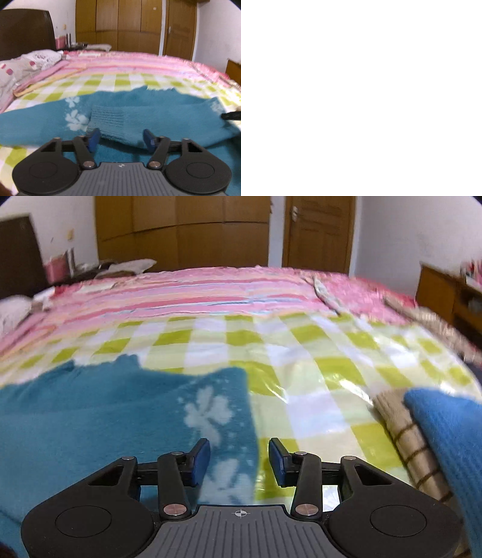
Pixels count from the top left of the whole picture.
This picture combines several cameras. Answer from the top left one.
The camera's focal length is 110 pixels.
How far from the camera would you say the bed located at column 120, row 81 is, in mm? Approximately 424 millimetres.
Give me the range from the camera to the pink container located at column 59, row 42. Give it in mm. Approximately 1092 millimetres.
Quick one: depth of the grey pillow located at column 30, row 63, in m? Approximately 0.404 metres.
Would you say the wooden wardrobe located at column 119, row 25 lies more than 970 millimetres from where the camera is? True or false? True.
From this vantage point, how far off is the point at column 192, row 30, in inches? Approximately 78.8 inches.
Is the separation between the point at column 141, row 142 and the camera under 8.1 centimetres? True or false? False.
